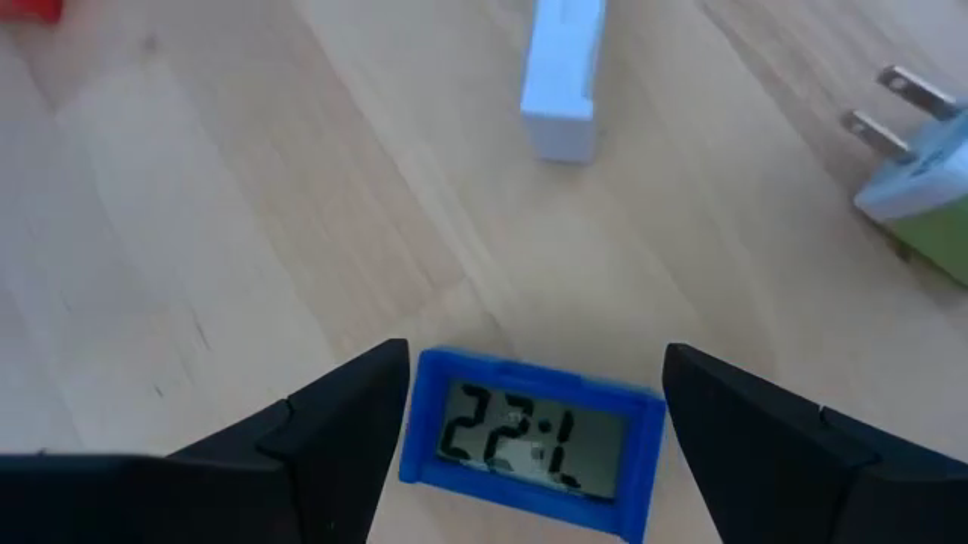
Query: Please tell me the depth of the white block as seen from the camera. Tell me briefly.
Result: Close to 10.7 centimetres.
Query: What's the distance between the gripper's fingertips and the green plug adapter? Tell me briefly.
Result: The gap is 9.3 centimetres.
Query: Along the approach direction, how far must the gripper still advance to reach the small blue clock? Tell me briefly.
Result: 0.8 centimetres or so.
Query: What lateral and vertical jog brings the TCP onto the line toward the white block? Reply in plain English.
Result: 0.6 centimetres right and 5.9 centimetres up in the end effector's frame.
Query: which way in the cam pic up or down so the jaws face the small blue clock
Tell me briefly.
Result: Camera frame says down.
